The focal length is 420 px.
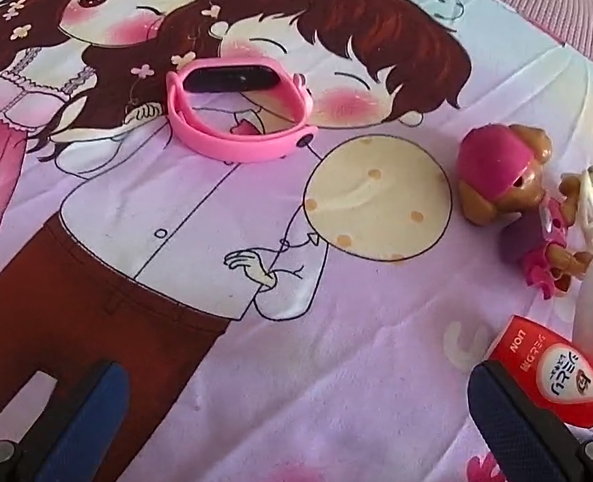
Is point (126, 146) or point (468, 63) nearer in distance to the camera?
point (126, 146)

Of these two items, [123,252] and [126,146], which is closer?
[123,252]

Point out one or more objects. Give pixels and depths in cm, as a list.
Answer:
- toy dog [512,183]: 14.9 cm
- red tube [557,381]: 12.1 cm
- pink watch [239,103]: 18.3 cm

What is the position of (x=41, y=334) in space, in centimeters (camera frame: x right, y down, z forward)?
(-8.7, 3.2, 12.2)

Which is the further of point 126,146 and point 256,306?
point 126,146

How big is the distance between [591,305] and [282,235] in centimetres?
12.2

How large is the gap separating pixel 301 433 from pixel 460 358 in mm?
65

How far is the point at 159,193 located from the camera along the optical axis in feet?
0.509

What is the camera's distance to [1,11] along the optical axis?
0.617 feet

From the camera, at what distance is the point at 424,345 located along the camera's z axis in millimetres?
144

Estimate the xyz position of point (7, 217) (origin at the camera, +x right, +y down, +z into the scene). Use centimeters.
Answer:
(-11.4, -1.0, 13.6)

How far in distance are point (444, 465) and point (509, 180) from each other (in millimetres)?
109

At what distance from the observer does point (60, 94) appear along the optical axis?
168 millimetres

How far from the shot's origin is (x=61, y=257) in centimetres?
13.5

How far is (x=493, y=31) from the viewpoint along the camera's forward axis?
24.6 centimetres

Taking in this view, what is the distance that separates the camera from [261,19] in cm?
20.5

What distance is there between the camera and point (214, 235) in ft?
0.496

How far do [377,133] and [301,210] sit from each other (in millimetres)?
55
